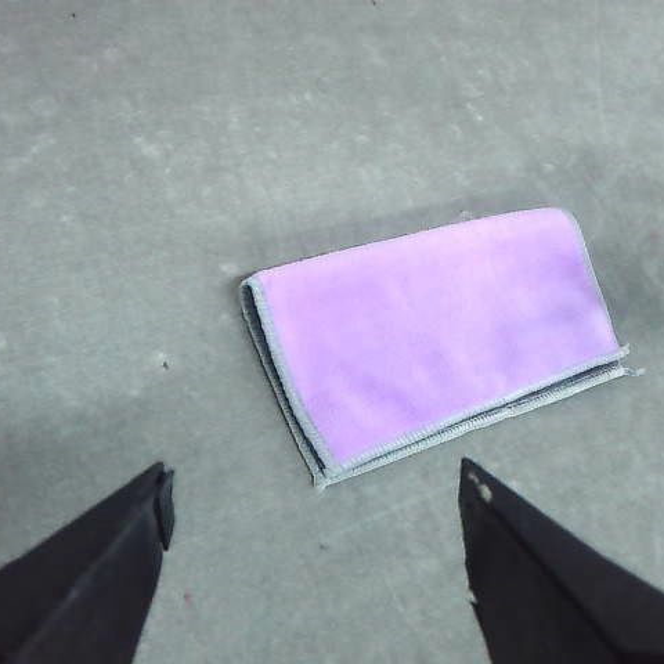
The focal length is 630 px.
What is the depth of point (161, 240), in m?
0.358
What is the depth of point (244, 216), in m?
0.381
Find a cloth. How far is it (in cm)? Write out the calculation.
Location: (408, 342)
Opposite edges: (400, 237), (471, 429)
Size in pixels = √((471 − 400)² + (429 − 237)²) = 205 px
Actual size ≈ 12.3 cm
Depth = focal length × actual size / size in pixels = 630 × 12.3 / 205 = 37.8 cm
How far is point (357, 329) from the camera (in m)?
0.356
